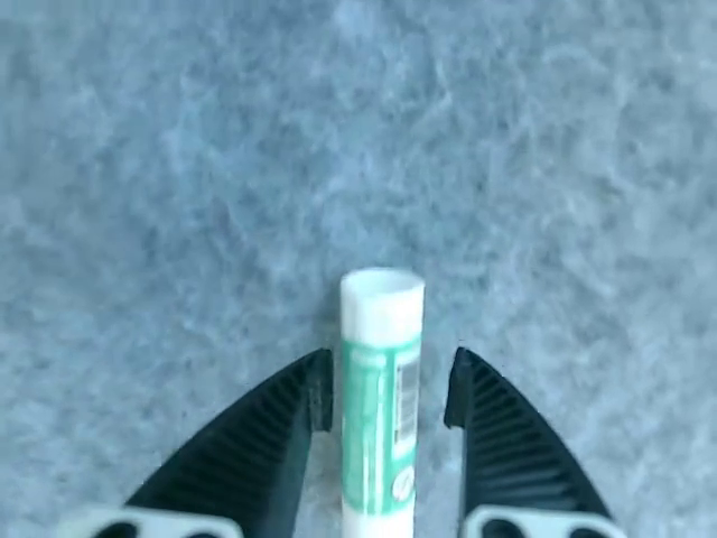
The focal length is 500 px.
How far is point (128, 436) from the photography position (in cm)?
14.7

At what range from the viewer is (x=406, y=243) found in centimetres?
13.1

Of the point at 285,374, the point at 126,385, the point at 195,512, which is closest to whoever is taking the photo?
the point at 195,512

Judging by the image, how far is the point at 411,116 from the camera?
0.122 metres

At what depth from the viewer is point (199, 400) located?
5.68 inches

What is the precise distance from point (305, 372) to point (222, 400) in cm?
4.3

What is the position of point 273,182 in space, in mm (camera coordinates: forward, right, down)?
(126, -24, -22)

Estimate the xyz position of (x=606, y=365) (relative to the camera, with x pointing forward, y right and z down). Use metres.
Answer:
(0.142, 0.066, 0.027)

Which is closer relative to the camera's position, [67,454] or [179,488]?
[179,488]

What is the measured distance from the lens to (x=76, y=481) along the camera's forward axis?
0.152m

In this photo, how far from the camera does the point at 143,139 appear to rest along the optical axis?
12.3 cm

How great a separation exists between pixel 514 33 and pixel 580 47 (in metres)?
0.016

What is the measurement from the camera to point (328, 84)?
4.72 inches

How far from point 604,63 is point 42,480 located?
193 mm

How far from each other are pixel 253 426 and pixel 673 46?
126 millimetres

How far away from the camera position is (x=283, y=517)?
0.089 meters

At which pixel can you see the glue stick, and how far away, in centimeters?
(381,325), 11.1 centimeters

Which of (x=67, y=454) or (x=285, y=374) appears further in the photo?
(x=67, y=454)
